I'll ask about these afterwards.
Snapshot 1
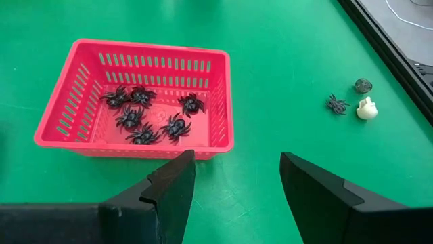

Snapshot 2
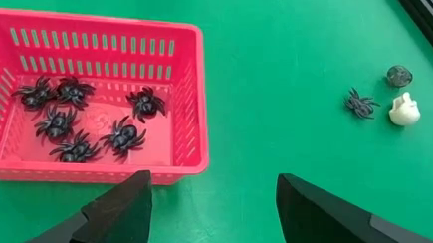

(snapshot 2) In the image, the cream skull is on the right.
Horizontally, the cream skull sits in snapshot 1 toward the right.
